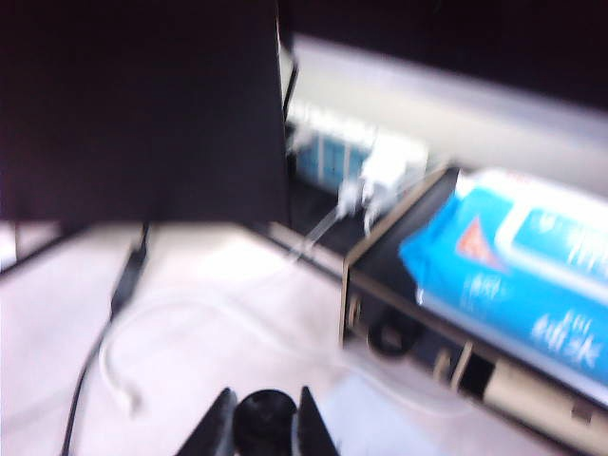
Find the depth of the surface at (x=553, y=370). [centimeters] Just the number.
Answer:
27.8
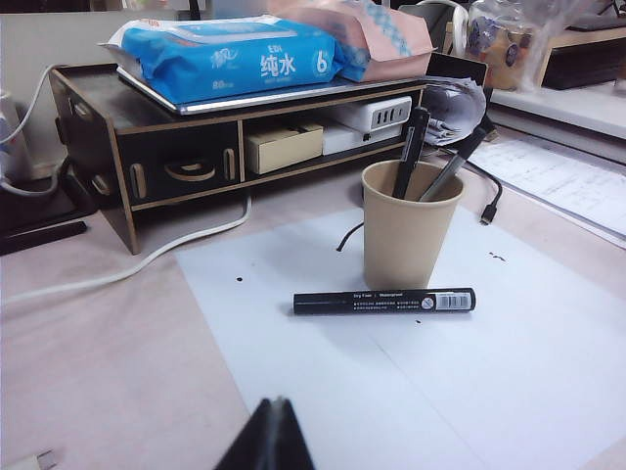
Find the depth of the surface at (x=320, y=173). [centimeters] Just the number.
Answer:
55.2
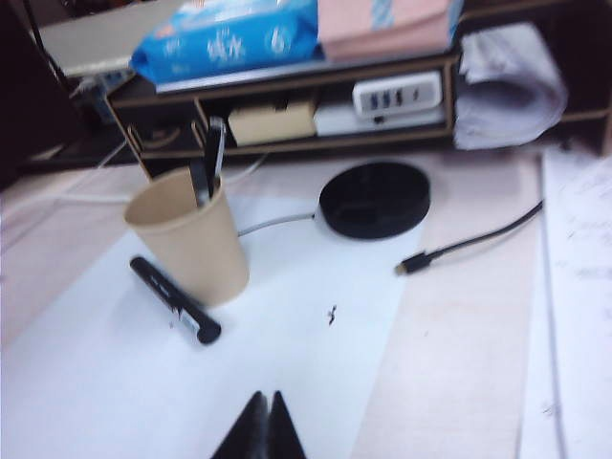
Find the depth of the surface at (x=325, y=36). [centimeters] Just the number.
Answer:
35.6
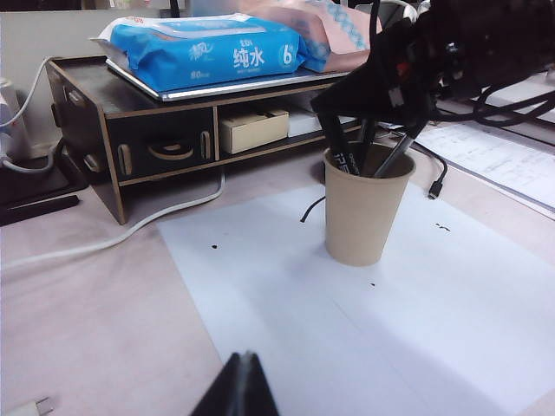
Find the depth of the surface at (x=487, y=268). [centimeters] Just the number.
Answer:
36.0
